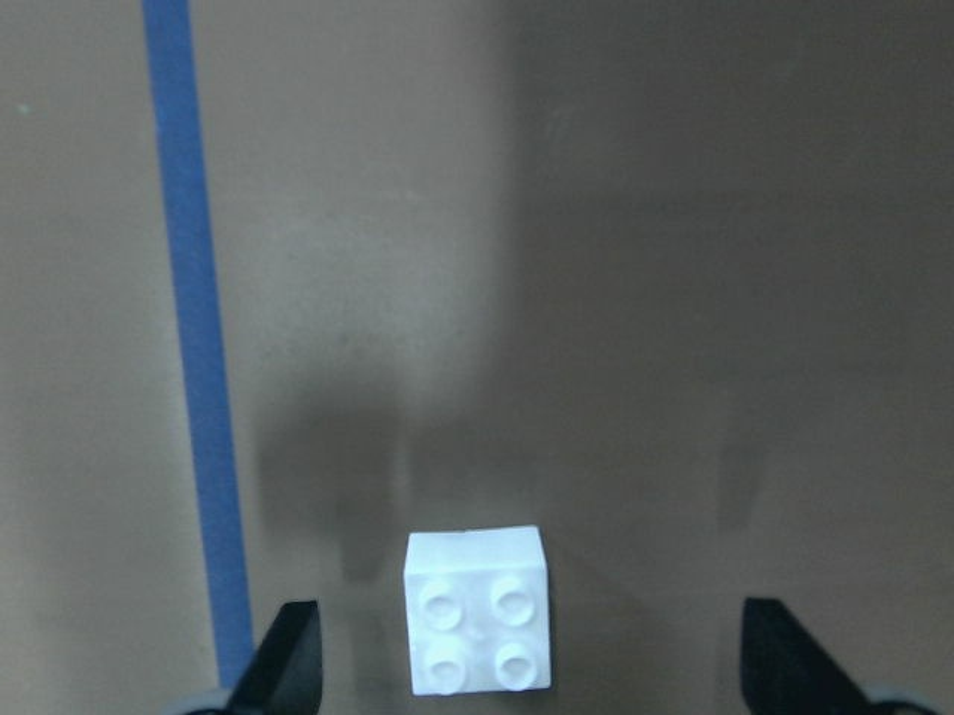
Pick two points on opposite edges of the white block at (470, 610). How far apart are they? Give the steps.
Real span ≈ 3.2 cm
Endpoints: (407, 613), (547, 607)
Span in pixels = √((547 − 407)² + (613 − 607)²) = 140 px
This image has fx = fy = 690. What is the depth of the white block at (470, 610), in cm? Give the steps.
Depth = focal length × real span / span in pixels = 690 × 3.2 / 140 = 15.8 cm
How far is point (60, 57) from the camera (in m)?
0.153
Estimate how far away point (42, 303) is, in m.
0.162
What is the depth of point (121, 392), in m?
0.167
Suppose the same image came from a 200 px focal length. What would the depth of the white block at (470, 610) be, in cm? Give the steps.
Depth = focal length × real span / span in pixels = 200 × 3.2 / 140 = 4.6 cm
